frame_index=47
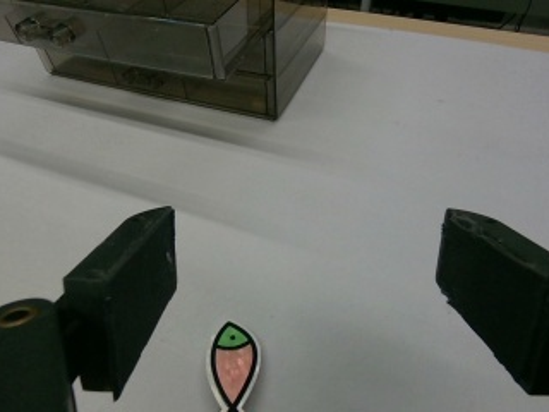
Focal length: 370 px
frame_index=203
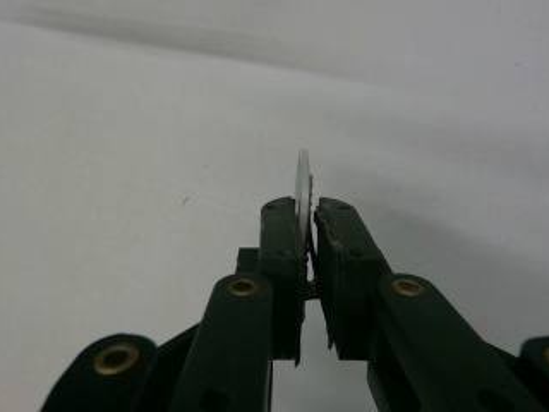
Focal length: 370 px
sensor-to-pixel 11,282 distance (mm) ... 188
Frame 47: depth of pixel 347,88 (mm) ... 322
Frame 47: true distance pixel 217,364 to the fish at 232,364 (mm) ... 7
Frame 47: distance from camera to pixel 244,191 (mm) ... 243
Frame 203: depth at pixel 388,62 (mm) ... 165
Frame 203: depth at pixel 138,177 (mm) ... 186
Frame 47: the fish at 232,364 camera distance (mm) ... 163
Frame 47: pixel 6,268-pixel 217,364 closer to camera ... pixel 217,364
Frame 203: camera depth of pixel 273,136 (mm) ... 171
